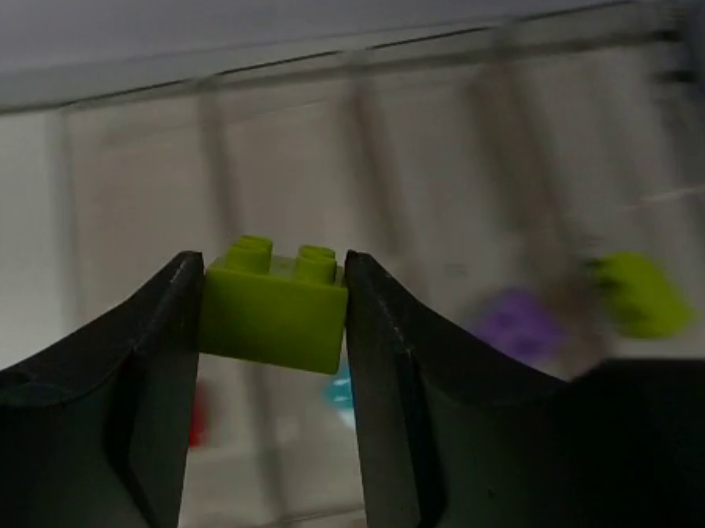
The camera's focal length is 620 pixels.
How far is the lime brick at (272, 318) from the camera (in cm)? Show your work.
Physical size ≈ 2.4 cm
Endpoints: (265, 364), (283, 257)
Apparent size = sqrt((283 - 265)^2 + (364 - 257)^2) = 109 px
Depth = focal length * physical size / apparent size = 620 * 2.4 / 109 = 13.7 cm
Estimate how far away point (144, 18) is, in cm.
35.9
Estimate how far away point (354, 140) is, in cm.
36.7
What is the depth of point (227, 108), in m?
0.38
